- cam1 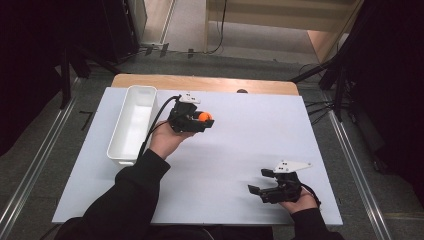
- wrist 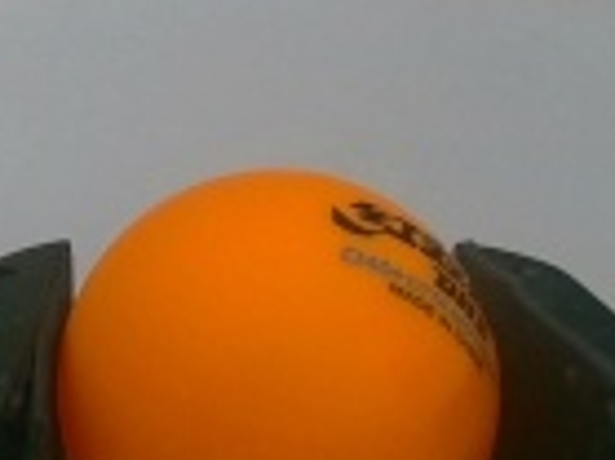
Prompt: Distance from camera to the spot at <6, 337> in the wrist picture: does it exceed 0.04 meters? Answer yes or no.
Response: Yes.

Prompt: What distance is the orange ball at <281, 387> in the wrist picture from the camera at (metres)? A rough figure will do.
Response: 0.08 meters.

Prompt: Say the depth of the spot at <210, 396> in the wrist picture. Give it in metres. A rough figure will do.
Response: 0.08 meters.

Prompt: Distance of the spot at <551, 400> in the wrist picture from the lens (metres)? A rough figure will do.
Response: 0.09 meters.

